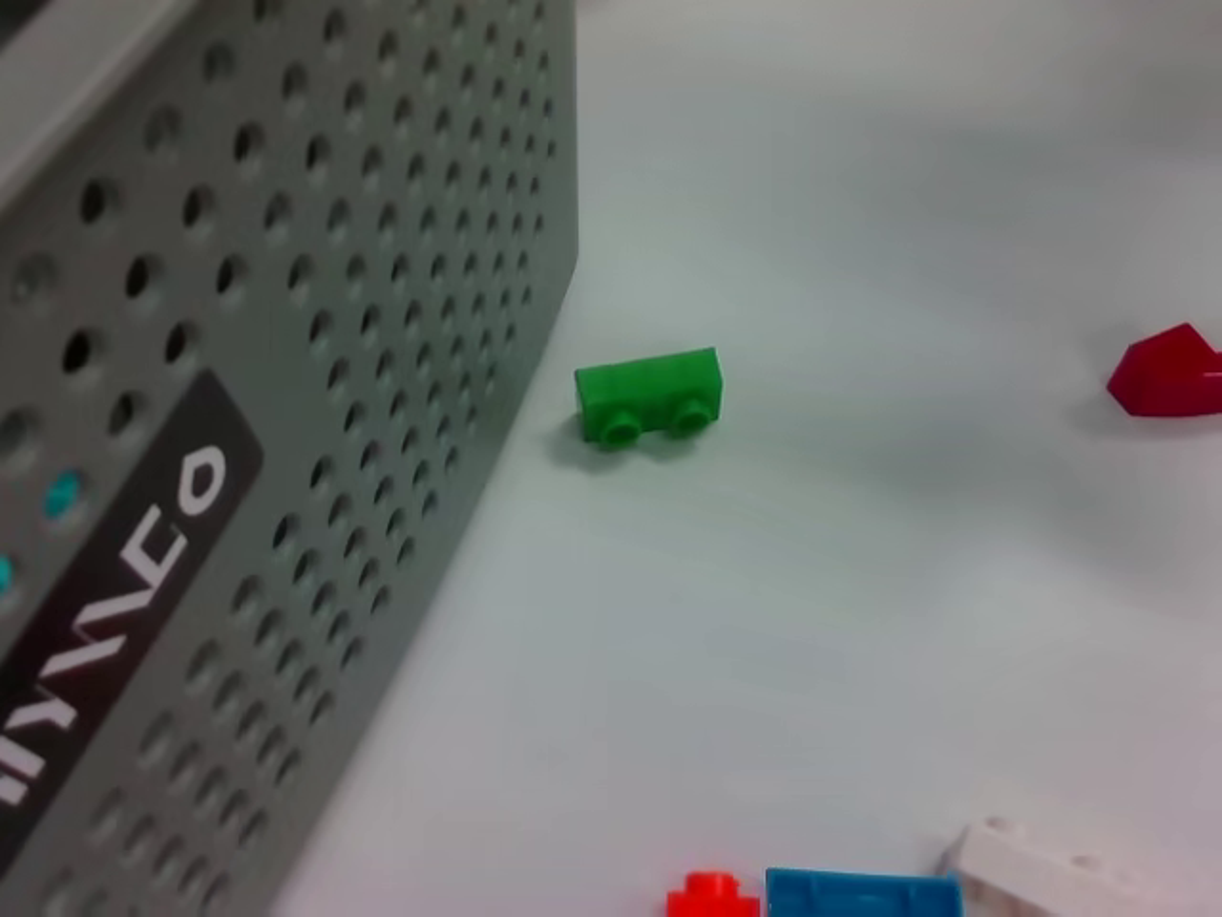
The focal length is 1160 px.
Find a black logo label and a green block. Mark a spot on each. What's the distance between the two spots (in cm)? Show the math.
Black logo label: at (83, 648), depth ≈ 12.4 cm
Green block: at (659, 392), depth ≈ 25.1 cm
Offset across the image ≈ 7.6 cm
Depth offset = 25.1 - 12.4 = 12.7 cm
Distance = sqrt(offset across the image^2 + depth offset^2) = sqrt(7.6^2 + 12.7^2) = 14.8 cm
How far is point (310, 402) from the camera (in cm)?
15.5
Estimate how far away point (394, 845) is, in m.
0.216
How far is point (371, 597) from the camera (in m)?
0.193
